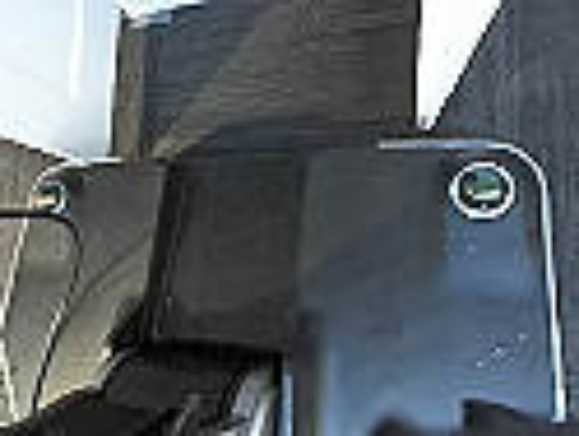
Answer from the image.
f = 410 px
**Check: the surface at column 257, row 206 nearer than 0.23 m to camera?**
no

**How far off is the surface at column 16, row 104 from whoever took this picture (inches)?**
23.9 in

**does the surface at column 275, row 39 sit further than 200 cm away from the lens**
no

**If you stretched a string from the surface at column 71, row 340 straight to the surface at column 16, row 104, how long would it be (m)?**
0.386 m

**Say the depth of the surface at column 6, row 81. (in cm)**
59.1 cm

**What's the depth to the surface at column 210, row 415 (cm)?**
33.4 cm

